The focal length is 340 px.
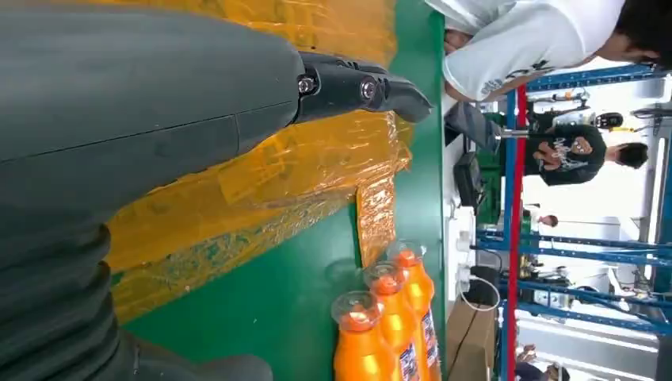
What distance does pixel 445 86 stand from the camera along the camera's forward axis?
0.83 m

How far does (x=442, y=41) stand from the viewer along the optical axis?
0.80 m

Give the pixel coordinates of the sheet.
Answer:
(262,182)

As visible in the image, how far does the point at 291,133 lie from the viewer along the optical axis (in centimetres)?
32.3

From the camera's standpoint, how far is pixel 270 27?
28.9cm

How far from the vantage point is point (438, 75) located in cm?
76.8
